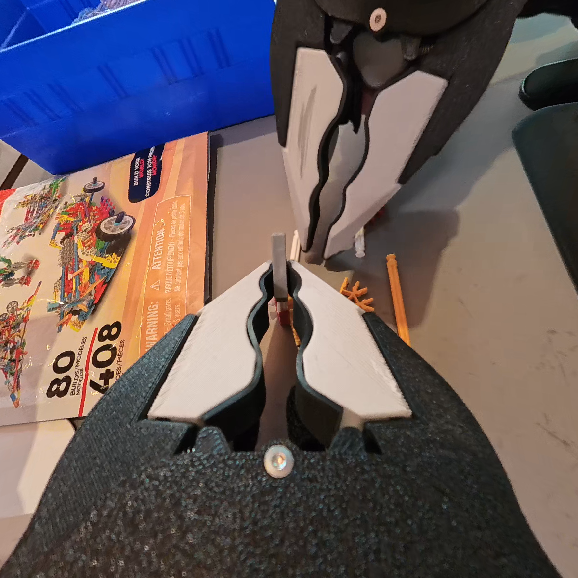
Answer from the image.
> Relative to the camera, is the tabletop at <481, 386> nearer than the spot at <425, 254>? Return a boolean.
true
